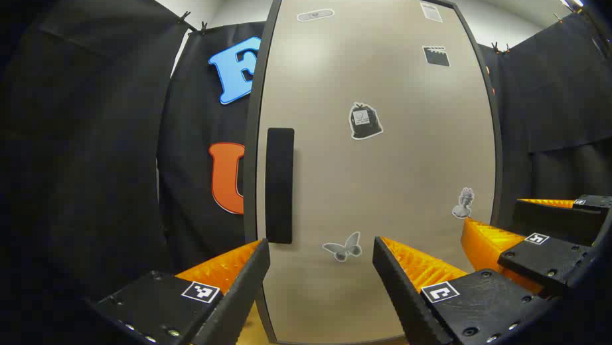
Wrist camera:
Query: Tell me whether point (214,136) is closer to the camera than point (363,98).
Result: no
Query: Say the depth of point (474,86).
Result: 23.2 cm
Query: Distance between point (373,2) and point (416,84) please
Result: 20.1 cm
